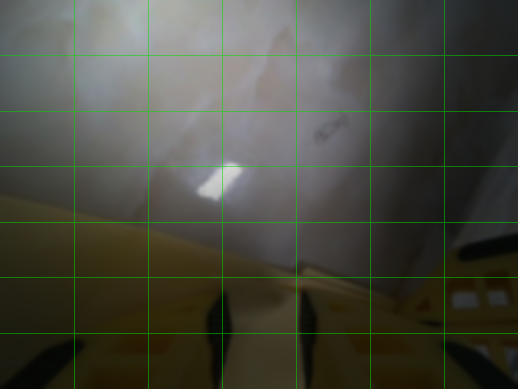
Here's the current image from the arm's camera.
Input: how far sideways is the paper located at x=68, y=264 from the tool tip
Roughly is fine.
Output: Left 0.04 m
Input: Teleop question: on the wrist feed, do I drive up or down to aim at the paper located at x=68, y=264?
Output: Up
